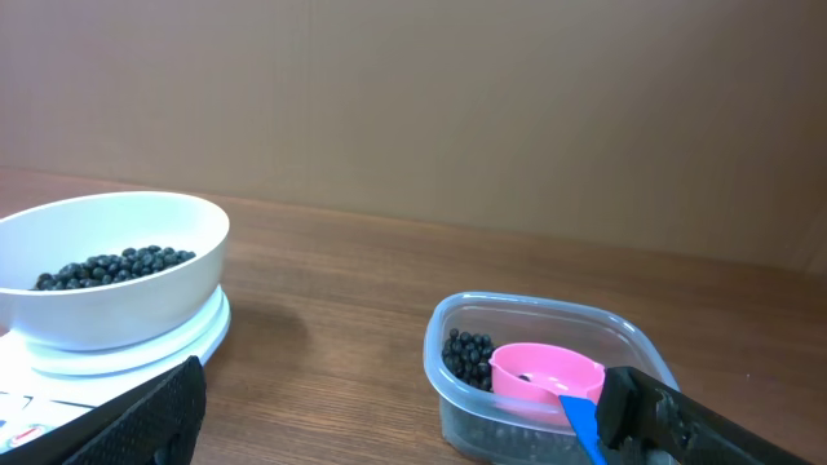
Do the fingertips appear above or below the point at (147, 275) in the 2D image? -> below
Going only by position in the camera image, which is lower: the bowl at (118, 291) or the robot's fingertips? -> the robot's fingertips
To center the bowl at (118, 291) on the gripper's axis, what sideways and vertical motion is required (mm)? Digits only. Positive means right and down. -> [-180, 68]
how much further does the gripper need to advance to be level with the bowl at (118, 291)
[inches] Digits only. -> 5.7
